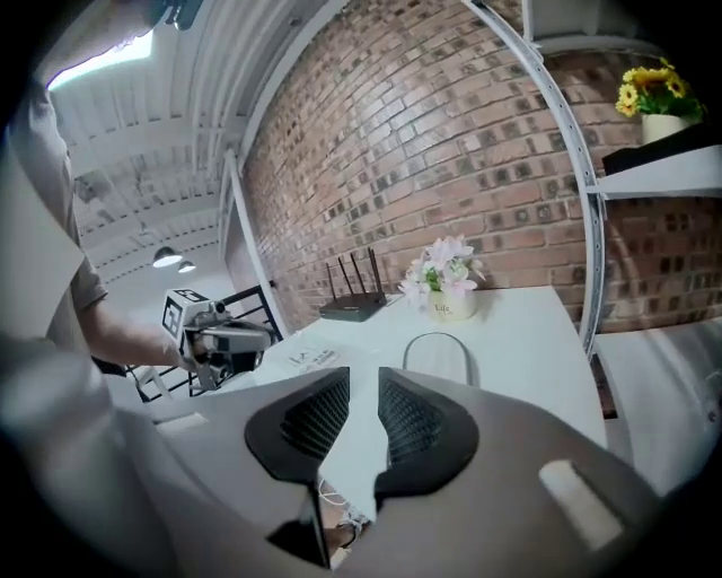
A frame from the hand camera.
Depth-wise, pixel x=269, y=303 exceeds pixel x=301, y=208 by 23.5 in.
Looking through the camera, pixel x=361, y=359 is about 14.4 in away.
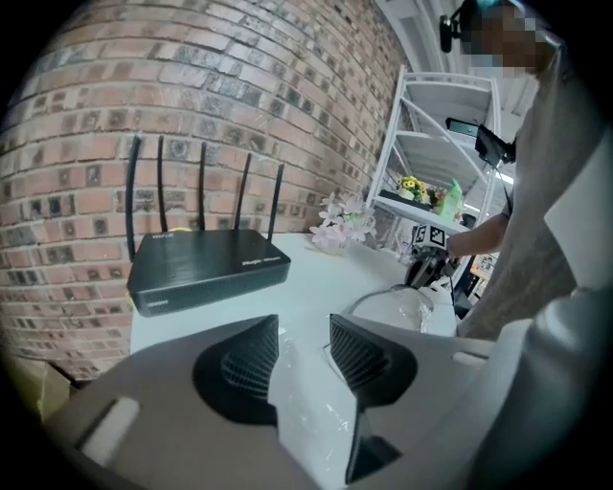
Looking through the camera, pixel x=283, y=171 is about 17.3 in away.
